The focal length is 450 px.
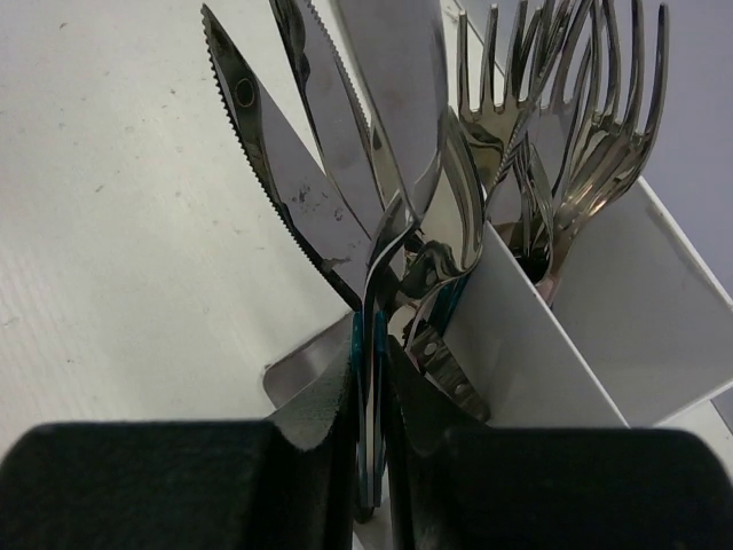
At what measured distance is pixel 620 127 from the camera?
129 millimetres

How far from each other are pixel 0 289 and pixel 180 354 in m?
0.093

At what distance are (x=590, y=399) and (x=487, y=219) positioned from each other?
76 mm

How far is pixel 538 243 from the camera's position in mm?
160

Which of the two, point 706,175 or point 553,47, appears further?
point 706,175

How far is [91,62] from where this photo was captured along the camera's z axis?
0.859 feet

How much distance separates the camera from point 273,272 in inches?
10.13

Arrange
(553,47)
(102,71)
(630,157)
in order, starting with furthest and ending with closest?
(102,71), (630,157), (553,47)

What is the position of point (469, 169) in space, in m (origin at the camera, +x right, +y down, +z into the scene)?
(0.024, -0.030, 0.118)

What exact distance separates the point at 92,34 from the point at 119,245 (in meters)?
0.134

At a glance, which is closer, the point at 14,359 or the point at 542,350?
the point at 542,350

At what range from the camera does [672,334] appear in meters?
0.172

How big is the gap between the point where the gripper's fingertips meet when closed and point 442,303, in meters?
0.035

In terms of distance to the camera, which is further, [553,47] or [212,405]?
[212,405]

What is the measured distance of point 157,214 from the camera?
0.250 meters

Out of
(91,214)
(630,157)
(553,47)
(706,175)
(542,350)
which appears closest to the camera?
(553,47)

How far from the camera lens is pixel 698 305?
16.1 cm

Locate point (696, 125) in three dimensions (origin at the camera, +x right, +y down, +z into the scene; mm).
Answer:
(202, -98, 279)

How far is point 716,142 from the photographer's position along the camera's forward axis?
276 millimetres

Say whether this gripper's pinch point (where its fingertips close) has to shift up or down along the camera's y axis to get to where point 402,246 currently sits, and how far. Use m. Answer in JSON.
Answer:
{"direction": "up", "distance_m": 0.028}

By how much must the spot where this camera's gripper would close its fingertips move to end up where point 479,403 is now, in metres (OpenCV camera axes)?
(0.052, 0.041, 0.069)

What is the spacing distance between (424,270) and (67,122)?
9.27 inches

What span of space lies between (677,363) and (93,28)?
1.160ft

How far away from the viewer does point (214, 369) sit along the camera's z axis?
0.238 meters

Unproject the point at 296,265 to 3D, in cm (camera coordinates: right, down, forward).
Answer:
(-4.6, -1.0, 26.1)

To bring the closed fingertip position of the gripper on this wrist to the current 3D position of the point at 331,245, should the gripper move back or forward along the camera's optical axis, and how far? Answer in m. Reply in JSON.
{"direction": "back", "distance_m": 0.025}

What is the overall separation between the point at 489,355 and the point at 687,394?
0.074 metres
